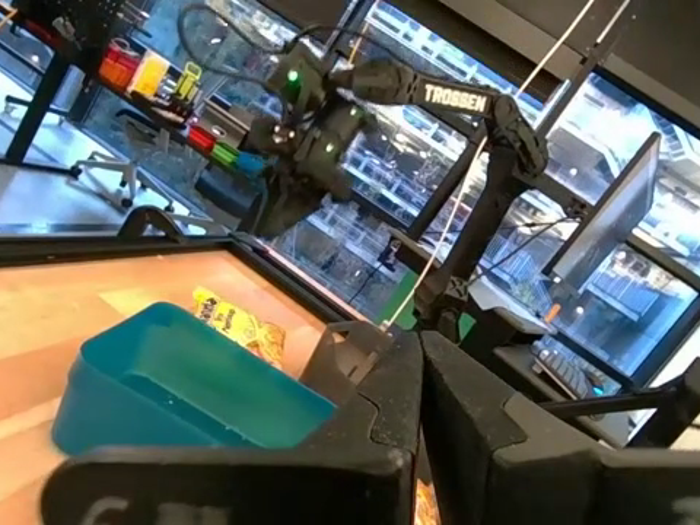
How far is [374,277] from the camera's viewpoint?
3334 mm

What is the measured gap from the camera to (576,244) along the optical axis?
40.04 inches

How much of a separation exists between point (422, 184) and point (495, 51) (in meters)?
0.976

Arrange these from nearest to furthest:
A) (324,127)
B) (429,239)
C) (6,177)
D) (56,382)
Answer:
(56,382) < (324,127) < (429,239) < (6,177)

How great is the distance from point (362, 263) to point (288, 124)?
280.6 cm

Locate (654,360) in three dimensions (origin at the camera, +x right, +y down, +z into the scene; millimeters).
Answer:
(2138, 692, 3188)

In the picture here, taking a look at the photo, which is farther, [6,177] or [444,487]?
[6,177]

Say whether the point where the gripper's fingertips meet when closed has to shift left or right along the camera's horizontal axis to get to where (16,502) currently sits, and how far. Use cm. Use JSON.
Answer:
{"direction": "left", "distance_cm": 19.3}

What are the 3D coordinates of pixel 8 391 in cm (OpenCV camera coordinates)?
(-22.3, 8.4, 31.5)

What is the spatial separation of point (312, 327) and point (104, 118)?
3.014m

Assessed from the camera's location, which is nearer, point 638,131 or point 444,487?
point 444,487

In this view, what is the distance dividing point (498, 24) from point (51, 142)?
287.0 centimetres

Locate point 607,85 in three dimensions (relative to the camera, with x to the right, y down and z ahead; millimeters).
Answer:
(1738, -1195, 3096)

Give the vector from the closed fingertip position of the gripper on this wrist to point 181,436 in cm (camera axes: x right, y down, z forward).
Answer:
(-11.5, 8.4, 17.5)

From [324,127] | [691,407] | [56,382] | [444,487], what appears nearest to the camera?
[444,487]

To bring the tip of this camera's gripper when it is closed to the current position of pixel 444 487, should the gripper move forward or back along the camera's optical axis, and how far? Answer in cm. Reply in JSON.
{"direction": "back", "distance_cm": 2.8}

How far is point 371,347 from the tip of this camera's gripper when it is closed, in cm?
51.6

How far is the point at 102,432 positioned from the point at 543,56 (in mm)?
3328

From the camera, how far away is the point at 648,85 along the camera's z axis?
286.8 cm

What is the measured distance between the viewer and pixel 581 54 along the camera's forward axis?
2.951 meters

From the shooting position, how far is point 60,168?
269.5 cm

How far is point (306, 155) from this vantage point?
55.2 cm

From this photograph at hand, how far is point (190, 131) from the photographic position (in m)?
2.019

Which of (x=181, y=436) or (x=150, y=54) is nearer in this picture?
(x=181, y=436)

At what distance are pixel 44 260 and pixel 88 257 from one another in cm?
5.4

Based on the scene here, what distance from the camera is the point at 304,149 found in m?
0.557

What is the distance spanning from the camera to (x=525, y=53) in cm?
298.0
